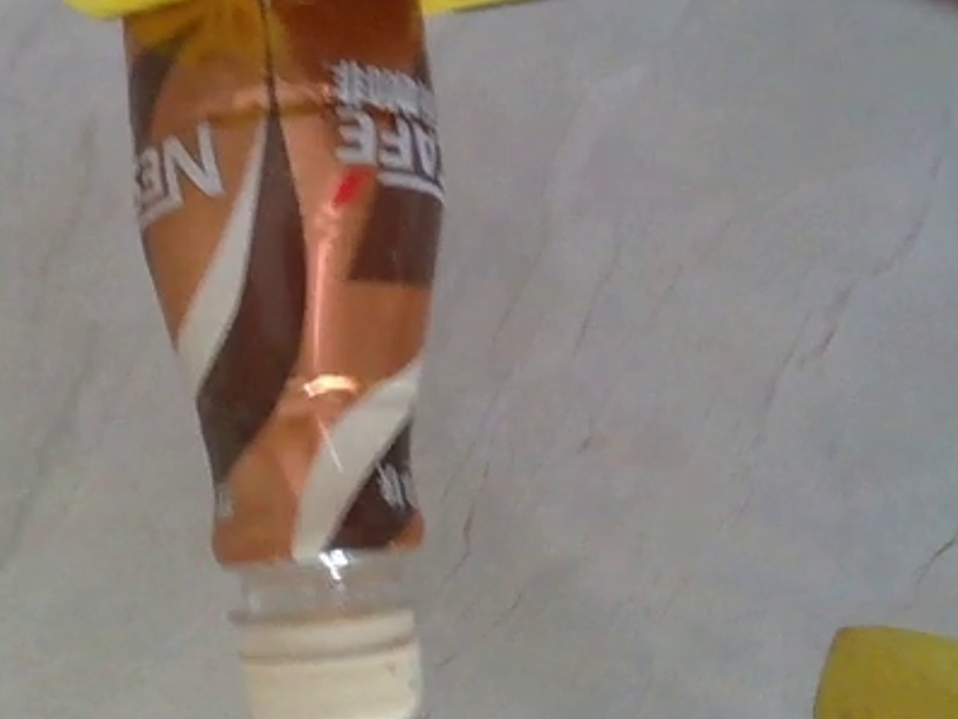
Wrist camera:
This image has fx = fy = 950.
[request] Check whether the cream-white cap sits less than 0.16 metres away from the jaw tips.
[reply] yes
